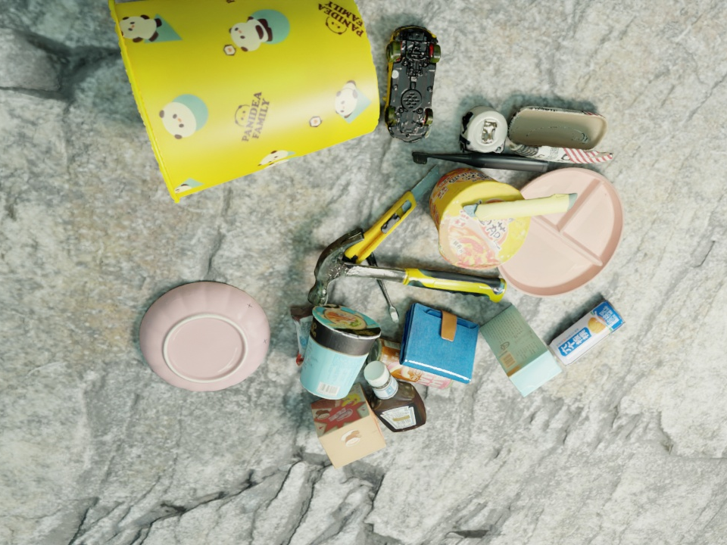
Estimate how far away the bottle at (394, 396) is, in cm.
114.3
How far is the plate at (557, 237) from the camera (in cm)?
113.3
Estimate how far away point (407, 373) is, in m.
1.128
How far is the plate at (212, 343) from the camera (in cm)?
105.2
